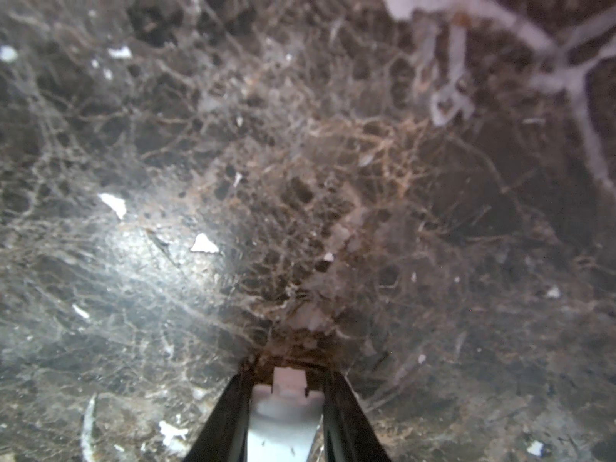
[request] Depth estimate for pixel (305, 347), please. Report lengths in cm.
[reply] Somewhere near 9.1 centimeters.
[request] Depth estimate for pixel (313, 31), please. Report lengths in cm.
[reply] It's roughly 6.4 centimeters from the lens.
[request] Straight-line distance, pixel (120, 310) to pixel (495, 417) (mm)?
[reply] roughly 145 millimeters
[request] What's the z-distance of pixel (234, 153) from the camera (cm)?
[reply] Roughly 7.1 centimeters.
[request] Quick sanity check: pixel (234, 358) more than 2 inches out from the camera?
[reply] yep
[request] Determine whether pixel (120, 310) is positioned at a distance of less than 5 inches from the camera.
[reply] yep
